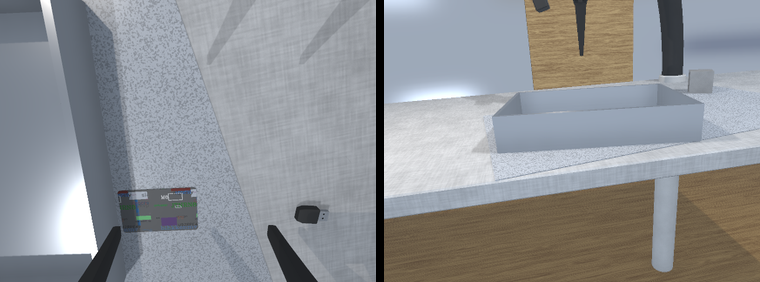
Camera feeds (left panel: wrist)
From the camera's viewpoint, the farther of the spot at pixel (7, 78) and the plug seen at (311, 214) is the plug seen at (311, 214).
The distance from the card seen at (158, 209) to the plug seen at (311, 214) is 16.7 cm.
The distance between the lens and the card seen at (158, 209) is 24.6 cm.
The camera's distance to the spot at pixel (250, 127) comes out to 22.2 cm.
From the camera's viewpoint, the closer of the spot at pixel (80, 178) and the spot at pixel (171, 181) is the spot at pixel (80, 178).
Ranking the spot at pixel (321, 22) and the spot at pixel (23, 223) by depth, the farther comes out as the spot at pixel (23, 223).
